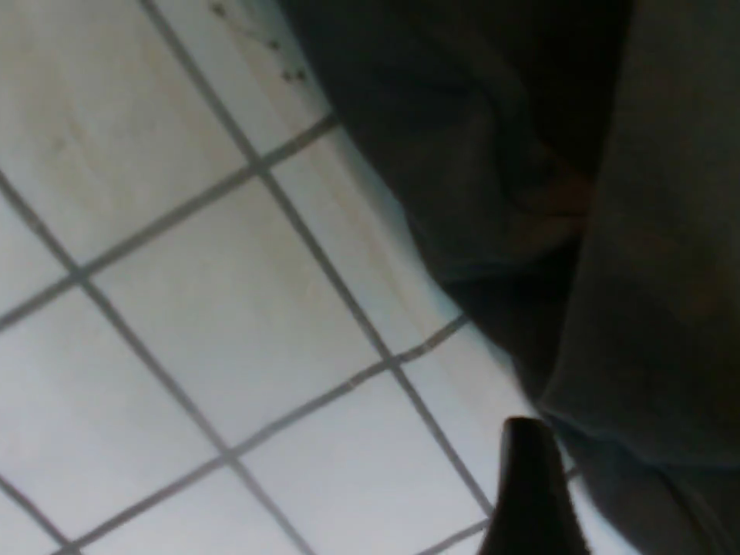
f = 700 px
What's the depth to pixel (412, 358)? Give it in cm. 14.7
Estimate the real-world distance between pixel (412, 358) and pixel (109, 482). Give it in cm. 6.8
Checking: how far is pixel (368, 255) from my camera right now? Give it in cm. 14.0
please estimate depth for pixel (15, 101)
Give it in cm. 12.7
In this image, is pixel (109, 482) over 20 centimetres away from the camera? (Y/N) N
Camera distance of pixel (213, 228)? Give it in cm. 13.6
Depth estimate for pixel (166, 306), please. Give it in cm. 13.9
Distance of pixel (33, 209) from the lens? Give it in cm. 13.3
